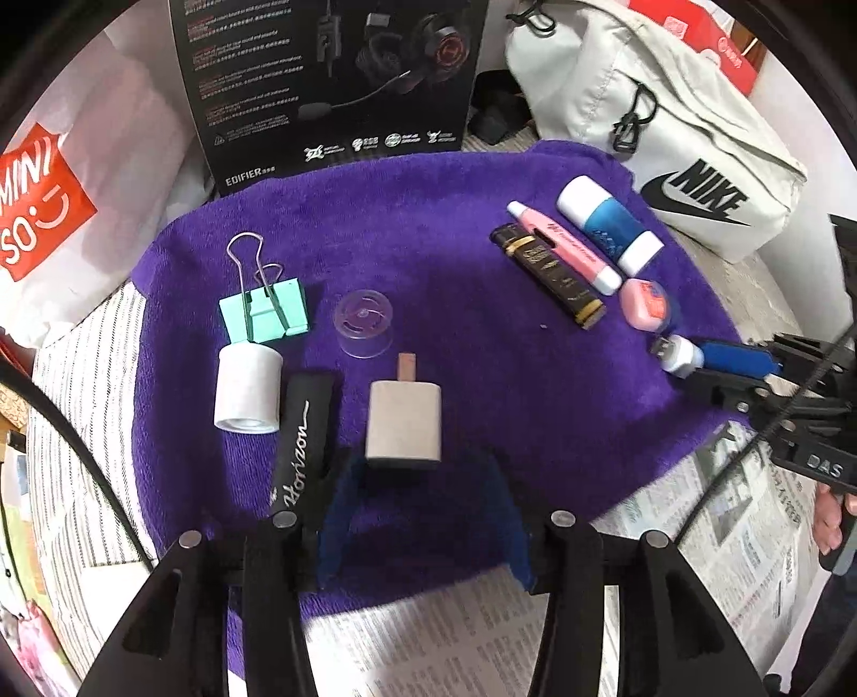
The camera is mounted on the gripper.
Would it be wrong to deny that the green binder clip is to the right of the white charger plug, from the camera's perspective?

No.

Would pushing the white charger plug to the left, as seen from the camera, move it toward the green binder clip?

Yes.

